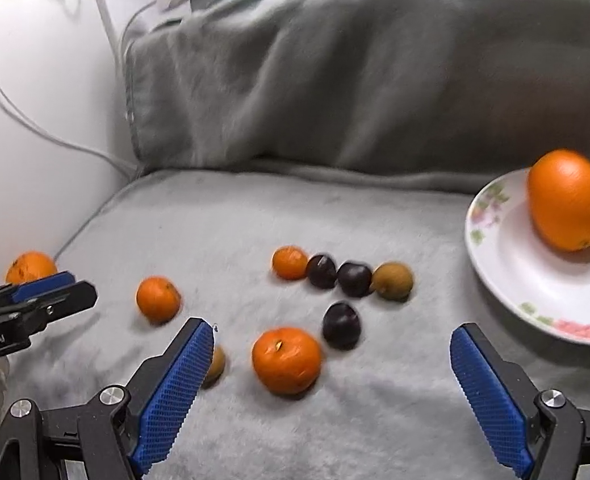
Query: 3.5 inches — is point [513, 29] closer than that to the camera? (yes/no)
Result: no
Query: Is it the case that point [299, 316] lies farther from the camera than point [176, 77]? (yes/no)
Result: no
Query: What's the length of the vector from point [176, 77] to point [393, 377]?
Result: 15.6 inches
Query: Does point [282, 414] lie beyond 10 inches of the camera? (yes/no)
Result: no
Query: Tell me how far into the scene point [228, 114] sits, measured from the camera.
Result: 14.3 inches
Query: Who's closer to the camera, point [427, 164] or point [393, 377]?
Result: point [393, 377]
